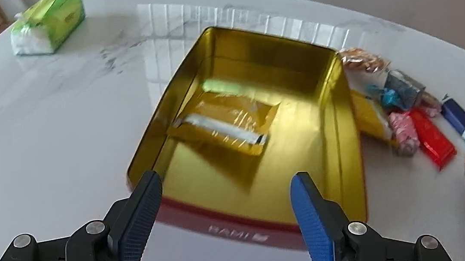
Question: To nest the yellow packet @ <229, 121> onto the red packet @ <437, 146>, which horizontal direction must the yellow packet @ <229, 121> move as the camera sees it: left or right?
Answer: right

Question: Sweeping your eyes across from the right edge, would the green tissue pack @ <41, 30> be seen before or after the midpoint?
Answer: after

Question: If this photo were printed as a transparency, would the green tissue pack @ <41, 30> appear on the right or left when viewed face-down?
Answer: right

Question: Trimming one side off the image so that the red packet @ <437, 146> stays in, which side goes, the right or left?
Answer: left

